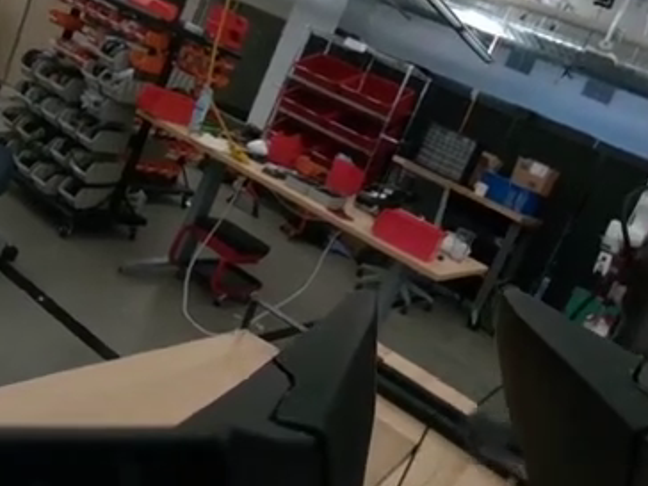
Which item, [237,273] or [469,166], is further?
[469,166]

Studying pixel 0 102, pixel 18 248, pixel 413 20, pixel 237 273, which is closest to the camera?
pixel 18 248

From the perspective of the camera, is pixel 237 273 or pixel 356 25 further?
pixel 356 25

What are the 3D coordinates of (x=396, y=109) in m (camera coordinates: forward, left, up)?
(4.643, -0.594, 1.092)

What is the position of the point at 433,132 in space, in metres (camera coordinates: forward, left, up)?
(4.627, -0.900, 0.905)

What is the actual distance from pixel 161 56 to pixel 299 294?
4.907ft

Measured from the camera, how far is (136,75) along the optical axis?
3.05 m

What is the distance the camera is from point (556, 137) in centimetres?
435.0

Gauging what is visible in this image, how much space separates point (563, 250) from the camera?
420.8 cm

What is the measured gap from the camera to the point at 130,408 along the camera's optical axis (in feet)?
1.30

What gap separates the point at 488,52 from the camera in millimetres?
4808

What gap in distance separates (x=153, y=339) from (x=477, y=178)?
2829 mm

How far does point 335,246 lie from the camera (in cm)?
428.8

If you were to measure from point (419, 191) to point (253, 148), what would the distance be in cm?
192.1

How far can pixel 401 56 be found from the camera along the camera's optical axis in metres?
5.01

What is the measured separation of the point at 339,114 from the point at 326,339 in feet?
15.93

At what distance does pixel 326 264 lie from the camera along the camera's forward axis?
413.0cm

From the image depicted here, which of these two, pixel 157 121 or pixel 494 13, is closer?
pixel 157 121

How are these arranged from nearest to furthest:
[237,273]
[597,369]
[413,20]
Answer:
[597,369] < [237,273] < [413,20]

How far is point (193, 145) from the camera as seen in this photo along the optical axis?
2819 millimetres

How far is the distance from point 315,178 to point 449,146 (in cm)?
204.3

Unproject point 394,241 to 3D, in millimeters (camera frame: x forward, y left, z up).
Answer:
(2392, -297, 8)

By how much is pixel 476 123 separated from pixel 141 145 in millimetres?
2591
